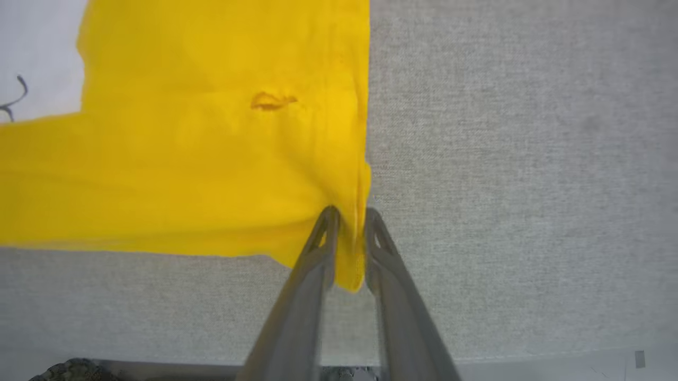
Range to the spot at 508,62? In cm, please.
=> 12.0 cm.
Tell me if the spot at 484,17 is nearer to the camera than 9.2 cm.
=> Nope.
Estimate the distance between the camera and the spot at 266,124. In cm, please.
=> 11.5 cm.
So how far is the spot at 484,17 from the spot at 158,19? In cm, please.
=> 15.2 cm.
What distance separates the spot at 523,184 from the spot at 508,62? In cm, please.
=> 5.7 cm.
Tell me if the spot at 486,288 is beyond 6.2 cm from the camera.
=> Yep.
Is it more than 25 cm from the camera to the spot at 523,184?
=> Nope.
